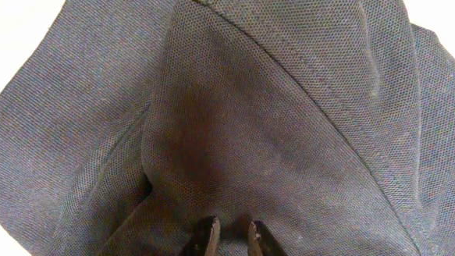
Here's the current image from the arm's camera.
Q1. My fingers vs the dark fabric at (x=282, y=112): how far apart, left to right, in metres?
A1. right by 0.019 metres

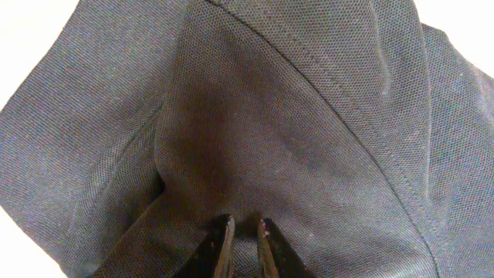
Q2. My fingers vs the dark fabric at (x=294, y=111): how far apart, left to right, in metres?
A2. right by 0.019 metres

